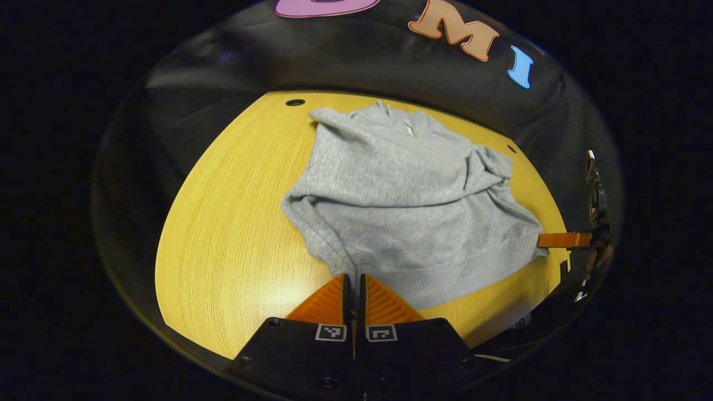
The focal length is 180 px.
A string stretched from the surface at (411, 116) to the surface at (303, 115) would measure 10 inches.
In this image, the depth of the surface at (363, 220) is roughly 8 inches.
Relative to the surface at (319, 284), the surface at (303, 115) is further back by 7 inches.
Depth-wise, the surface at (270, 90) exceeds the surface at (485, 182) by 6 inches.
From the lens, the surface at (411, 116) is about 15 inches away.
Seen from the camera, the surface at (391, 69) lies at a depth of 14 inches.
